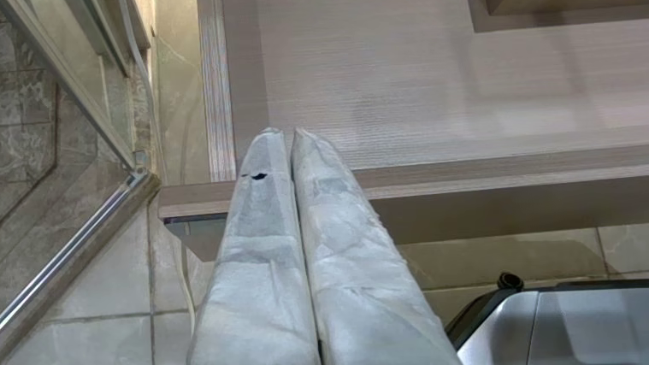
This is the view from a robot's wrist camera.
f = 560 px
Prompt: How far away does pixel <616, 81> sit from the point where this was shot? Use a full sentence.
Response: The distance between the lens and pixel <616, 81> is 552 millimeters.

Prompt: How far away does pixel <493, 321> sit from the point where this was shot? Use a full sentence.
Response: The distance between the lens and pixel <493, 321> is 496 millimeters.

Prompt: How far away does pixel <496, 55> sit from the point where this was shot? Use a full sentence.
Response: The distance between the lens and pixel <496, 55> is 541 millimeters.

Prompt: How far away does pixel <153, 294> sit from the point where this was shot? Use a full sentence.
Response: The distance between the lens and pixel <153, 294> is 678 millimeters.

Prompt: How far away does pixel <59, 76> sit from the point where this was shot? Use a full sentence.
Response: The distance between the lens and pixel <59, 76> is 390 millimeters.

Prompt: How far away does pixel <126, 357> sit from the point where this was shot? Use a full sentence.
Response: The distance between the lens and pixel <126, 357> is 653 millimeters.

